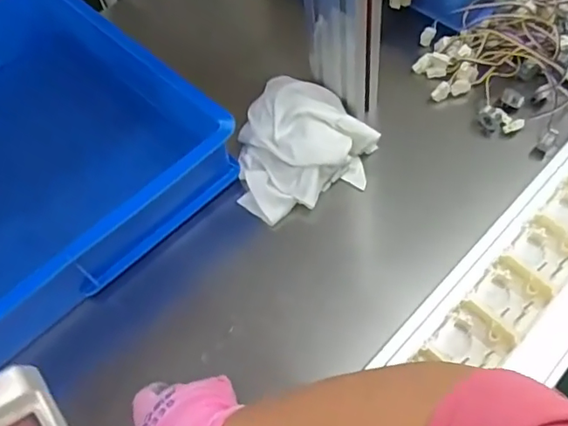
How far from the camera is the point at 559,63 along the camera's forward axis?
65.5 cm

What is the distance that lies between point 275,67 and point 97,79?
0.854ft

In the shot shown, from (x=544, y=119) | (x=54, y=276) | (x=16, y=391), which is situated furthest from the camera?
(x=544, y=119)

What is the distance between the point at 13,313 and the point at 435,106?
0.536 metres

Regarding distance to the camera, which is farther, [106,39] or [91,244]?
[106,39]

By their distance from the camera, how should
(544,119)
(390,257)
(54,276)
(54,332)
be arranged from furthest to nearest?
(390,257) > (544,119) > (54,332) > (54,276)

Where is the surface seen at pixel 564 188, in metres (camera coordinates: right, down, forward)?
(0.238, -0.021, 0.444)

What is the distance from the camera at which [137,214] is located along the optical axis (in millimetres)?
555

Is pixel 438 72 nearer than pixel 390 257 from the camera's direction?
Yes

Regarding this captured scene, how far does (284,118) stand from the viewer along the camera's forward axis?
0.625 metres

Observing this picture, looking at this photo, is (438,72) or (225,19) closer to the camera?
(438,72)

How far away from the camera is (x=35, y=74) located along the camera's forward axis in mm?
802

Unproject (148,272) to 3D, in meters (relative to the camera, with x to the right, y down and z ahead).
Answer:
(-0.151, 0.067, 0.625)

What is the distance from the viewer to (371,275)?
88.2 cm

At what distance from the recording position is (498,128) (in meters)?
0.651

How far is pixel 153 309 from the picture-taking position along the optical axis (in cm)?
63.3

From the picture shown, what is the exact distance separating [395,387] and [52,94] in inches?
27.96

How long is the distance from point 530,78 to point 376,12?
24.8 centimetres

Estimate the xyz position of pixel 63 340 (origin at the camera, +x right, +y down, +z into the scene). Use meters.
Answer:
(-0.229, 0.133, 0.587)

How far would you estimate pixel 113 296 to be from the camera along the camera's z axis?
2.002 feet

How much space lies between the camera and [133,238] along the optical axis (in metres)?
0.584

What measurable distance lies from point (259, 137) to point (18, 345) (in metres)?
0.330

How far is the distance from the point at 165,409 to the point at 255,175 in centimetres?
29.0
